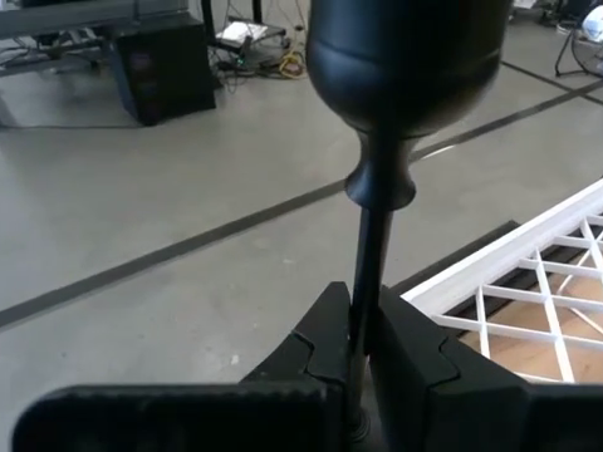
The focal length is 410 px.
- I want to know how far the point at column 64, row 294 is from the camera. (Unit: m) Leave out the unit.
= 1.42
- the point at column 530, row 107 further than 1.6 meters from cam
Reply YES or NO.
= YES.
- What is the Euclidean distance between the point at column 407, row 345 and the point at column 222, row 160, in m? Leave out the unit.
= 1.96
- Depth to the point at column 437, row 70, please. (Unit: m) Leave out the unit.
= 0.06
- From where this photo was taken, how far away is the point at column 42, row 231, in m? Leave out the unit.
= 1.64
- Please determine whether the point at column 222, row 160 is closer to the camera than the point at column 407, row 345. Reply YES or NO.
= NO.
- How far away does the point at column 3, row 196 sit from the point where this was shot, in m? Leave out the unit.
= 1.80
